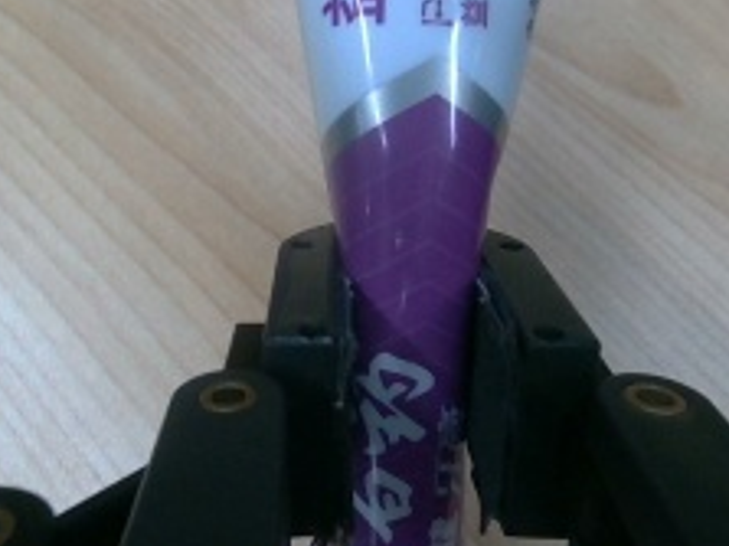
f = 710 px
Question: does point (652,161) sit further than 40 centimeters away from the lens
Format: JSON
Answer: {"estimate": false}

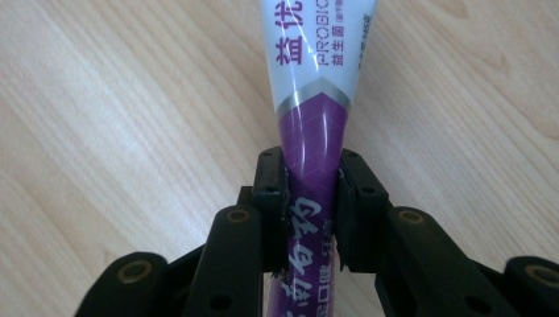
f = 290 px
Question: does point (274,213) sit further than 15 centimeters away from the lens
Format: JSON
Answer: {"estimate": false}

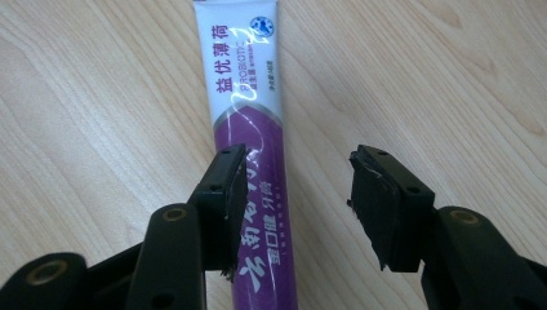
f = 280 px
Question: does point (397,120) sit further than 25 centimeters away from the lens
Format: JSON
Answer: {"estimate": false}

